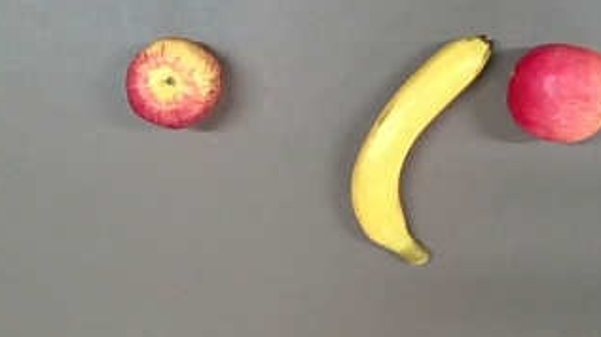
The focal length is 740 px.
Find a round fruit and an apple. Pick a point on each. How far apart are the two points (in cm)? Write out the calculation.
Round fruit: pixel (562, 84), depth: about 52.8 cm
Apple: pixel (173, 78), depth: about 56.0 cm
Gap across the image: about 28.5 cm
Depth gap = 56.0 - 52.8 = 3.2 cm
Total distance = sqrt(gap across the image^2 + depth gap^2) = sqrt(28.5^2 + 3.2^2) = 28.7 cm
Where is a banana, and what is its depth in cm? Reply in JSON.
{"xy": [459, 59], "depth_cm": 56.7}
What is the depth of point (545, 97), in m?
0.534
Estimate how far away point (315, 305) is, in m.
0.646
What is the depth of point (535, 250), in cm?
61.9
